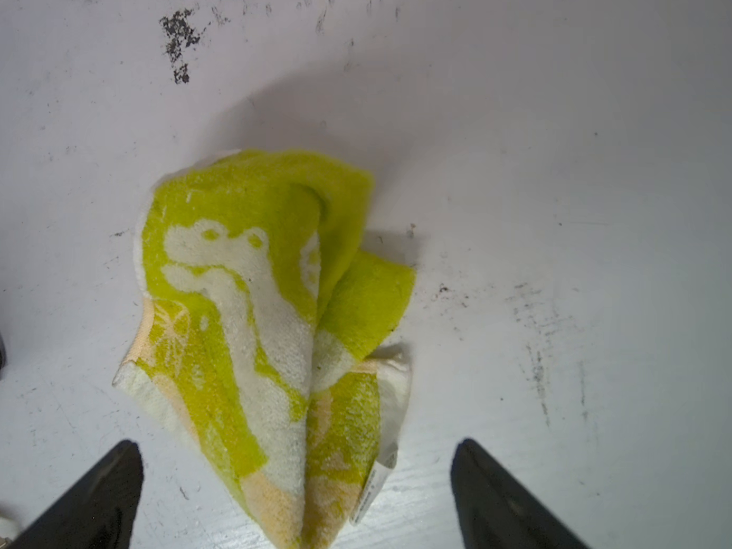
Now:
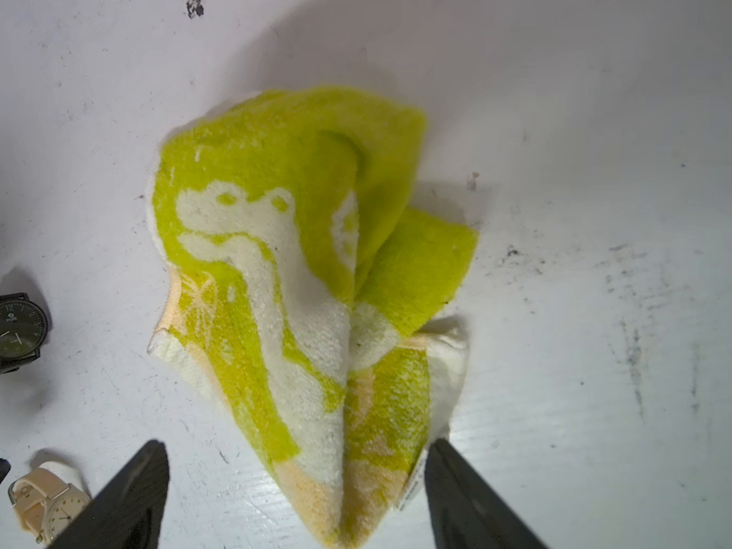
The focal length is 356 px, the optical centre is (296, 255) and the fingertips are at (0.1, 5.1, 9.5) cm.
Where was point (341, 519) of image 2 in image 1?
[302, 529]
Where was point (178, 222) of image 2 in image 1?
[164, 254]
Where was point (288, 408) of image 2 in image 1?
[258, 419]
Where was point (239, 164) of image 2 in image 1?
[224, 206]
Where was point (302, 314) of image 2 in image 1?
[273, 333]
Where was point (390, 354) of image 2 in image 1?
[345, 378]
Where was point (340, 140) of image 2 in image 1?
[307, 191]
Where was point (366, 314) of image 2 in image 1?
[325, 340]
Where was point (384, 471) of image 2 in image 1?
[341, 484]
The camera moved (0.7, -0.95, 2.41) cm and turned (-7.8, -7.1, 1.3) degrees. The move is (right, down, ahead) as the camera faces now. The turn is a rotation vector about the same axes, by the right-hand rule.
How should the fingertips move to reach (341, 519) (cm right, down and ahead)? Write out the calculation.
In image 1: (302, 529)
Lens distortion: small
Corrected for the turn = (302, 529) rotated by (7.8, 7.1, -1.3) degrees = (349, 460)
Parallax in y = 460 - 519 = -59 px
Pixels from centre = 460 - 255 = 205 px
Depth = (focal length × move down - pixels from centre × move ahead) / parallax = (356 × (-0.95) - 205 × 2.41) / (-59) = (-338.2 - 494.05) / (-59) = -832.25 / (-59) = 14.1 cm
Right of the camera ≈ 1.8 cm
Down from the camera ≈ 9.8 cm
Offset = (right, down, depth) - fingertips = (1.8, 9.8, 14.1) - (0.1, 5.1, 9.5) = (1.7, 4.7, 4.6) cm
Between the fingers? no
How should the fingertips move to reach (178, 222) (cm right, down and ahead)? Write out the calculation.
In image 1: (164, 254)
Lens distortion: small
Corrected for the turn = (164, 254) rotated by (7.8, 7.1, -1.3) degrees = (211, 209)
Parallax in x = 211 - 178 = 33 px
Pixels from centre = 211 - 296 = -85 px
Depth = (focal length × move right - pixels from centre × move ahead) / parallax = (356 × 0.7 - (-85) × 2.41) / 33 = (249.2 - (-204.85)) / 33 = 454.05 / 33 = 13.8 cm
Right of the camera = (x - centre x) × depth / focal length = (178 - 296) × 13.8 / 356 = -4.6 cm
Down from the camera = (y - centre y) × depth / focal length = (222 - 255) × 13.8 / 356 = -1.3 cm
Offset = (right, down, depth) - fingertips = (-4.6, -1.3, 13.8) - (0.1, 5.1, 9.5) = (-4.7, -6.4, 4.3) cm
Between the fingers? no
